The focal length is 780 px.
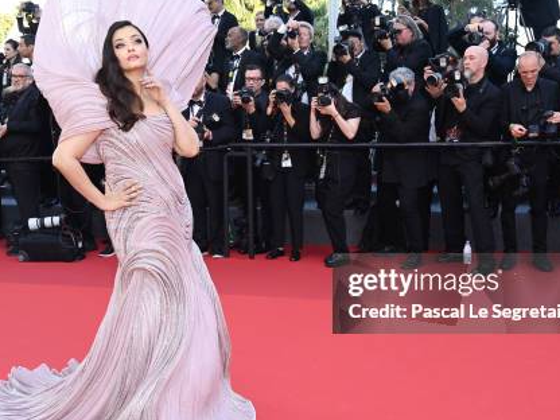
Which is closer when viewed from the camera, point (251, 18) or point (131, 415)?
point (131, 415)

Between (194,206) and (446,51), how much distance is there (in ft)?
8.37

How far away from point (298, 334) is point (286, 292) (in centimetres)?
100

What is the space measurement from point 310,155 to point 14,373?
140 inches

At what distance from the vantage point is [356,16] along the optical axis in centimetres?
756

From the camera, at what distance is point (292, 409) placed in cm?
341

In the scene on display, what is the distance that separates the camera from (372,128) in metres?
6.46

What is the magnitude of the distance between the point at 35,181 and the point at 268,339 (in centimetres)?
375

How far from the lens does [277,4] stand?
27.5 ft

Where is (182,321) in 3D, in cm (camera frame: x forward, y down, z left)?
(299, 42, 37)

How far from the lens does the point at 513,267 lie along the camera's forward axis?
19.4ft

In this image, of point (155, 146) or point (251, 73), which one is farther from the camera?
point (251, 73)

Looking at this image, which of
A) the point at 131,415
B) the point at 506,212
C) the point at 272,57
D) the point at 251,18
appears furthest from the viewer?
the point at 251,18

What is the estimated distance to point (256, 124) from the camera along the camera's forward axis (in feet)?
22.1

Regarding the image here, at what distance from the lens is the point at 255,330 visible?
464cm

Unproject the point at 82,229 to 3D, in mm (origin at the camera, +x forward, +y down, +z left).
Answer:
(7135, 179, 1809)

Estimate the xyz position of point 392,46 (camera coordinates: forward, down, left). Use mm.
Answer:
(6683, -1394, -957)

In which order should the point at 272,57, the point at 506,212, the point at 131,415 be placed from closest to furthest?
the point at 131,415 → the point at 506,212 → the point at 272,57

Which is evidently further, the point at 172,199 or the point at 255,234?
the point at 255,234

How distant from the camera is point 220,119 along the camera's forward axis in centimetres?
677

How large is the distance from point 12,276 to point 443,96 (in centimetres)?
371

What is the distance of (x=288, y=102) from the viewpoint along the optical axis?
642 cm

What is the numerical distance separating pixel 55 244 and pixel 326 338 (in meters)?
3.23
